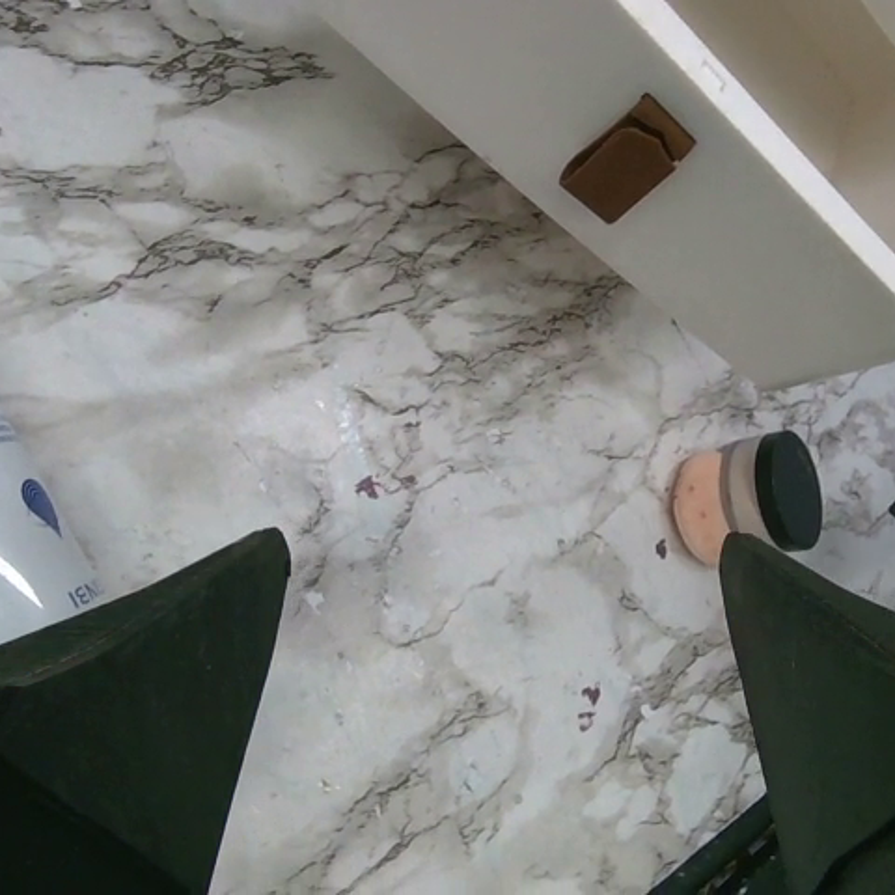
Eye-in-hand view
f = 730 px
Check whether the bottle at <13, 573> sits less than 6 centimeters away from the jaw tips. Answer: no
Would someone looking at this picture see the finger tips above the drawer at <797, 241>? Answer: no
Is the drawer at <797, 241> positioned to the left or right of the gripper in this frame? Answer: right
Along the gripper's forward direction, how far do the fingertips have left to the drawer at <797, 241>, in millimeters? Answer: around 114 millimeters
